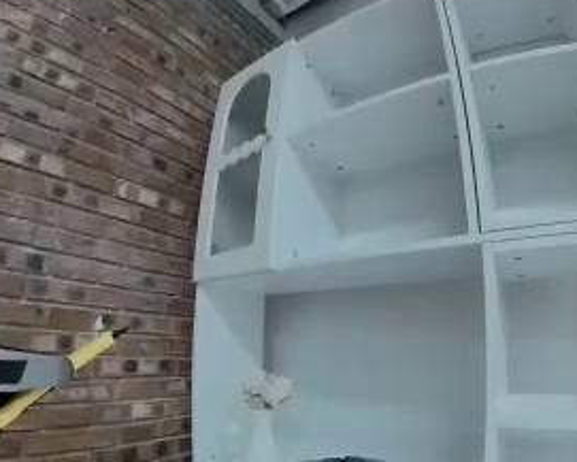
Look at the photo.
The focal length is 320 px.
### Estimate the camera's range to the surface at (437,328). (Unit: mm) Tell me briefly.
685 millimetres from the camera.

### How far does the camera sit from the surface at (143,190)? (Unit: mm) Tell me briefly.
929 millimetres, roughly.

### Who's farther from the camera here, the surface at (394,118) or the surface at (350,401)? Tell me briefly.
The surface at (350,401) is the more distant one.

### Give me the depth of the surface at (143,380). (Unit: mm) Tell me briefly.
About 797 millimetres.

### Which is farther away in this picture, the surface at (433,22) or the surface at (124,188)? Tell me briefly.
the surface at (124,188)

